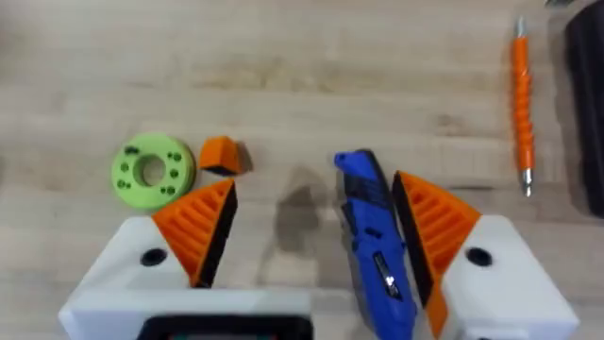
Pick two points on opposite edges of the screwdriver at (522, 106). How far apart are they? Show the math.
Physical size ≈ 21.1 cm
Endpoints: (519, 18), (526, 195)
Apparent size = √((526 − 519)² + (195 − 18)²) = 177 px
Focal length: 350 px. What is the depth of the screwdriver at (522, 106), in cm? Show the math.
Distance from the camera = focal length × physical size / apparent size = 350 × 21.1 / 177 = 41.7 cm
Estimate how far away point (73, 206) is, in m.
0.404
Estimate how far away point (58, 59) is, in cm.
43.2
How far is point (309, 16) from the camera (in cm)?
42.6
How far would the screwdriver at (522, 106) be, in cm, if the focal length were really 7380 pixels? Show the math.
Distance from the camera = focal length × physical size / apparent size = 7380 × 21.1 / 177 = 879.8 cm
